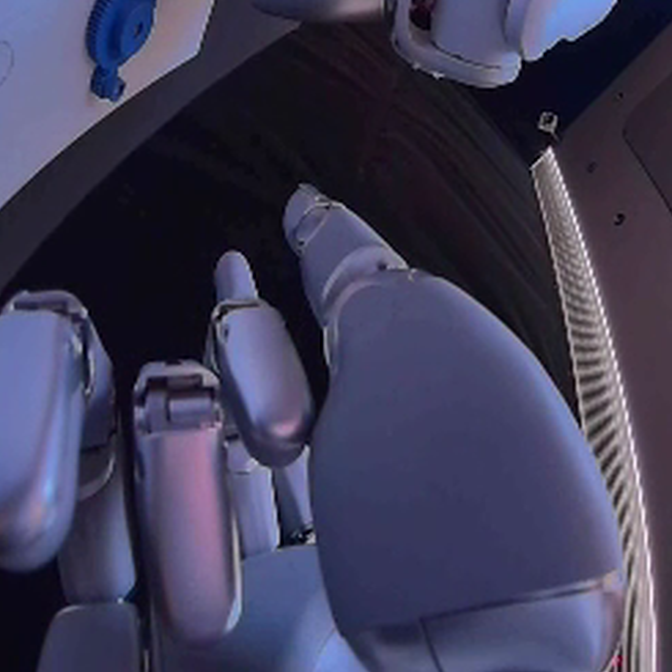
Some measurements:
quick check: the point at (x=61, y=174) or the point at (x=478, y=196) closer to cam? The point at (x=61, y=174) is nearer.
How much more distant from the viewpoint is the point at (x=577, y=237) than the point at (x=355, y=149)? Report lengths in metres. My estimate is 0.78m.
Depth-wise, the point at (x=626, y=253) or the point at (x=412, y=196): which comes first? It's the point at (x=412, y=196).
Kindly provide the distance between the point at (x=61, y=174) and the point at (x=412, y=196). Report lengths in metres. About 1.24m.
